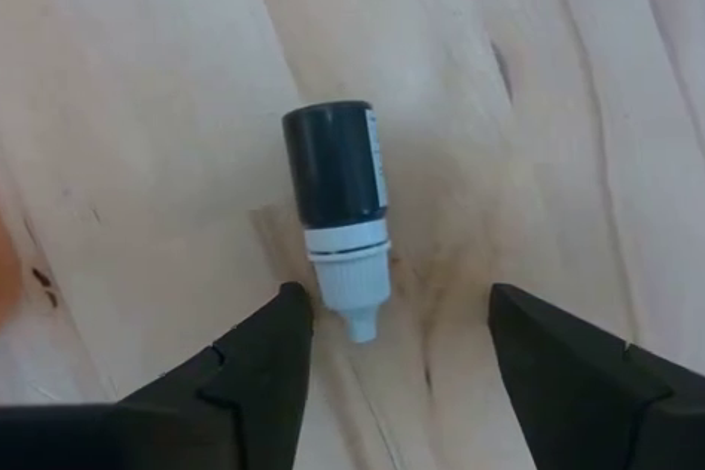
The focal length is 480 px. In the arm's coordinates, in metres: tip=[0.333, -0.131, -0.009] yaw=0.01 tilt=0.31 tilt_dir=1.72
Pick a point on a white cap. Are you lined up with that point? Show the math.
White cap: pixel (354, 277)
Spot straight below the gripper: (403, 299)
Gap right in the image ≈ -0.010 m
Gap up in the image ≈ 0.007 m
Image right, in the arm's axes = (cos(yaw), sin(yaw)) = (cos(0.01), sin(0.01)) = (1.000, 0.010)
Image up, in the arm's axes = (-sin(yaw), cos(yaw)) = (-0.010, 1.000)
Move = gap right × image right + gap up × image up = -0.010 × (1.000, 0.010) + 0.007 × (-0.010, 1.000) = (-0.010, 0.007) m
Goal = tip + move = (0.333, -0.131) + (-0.010, 0.007) = (0.323, -0.124) m
Distance to move = √((-0.010)² + 0.007²) = 0.012 m
Lined up (within 0.02 m)? 0.012 < 0.02, so yes
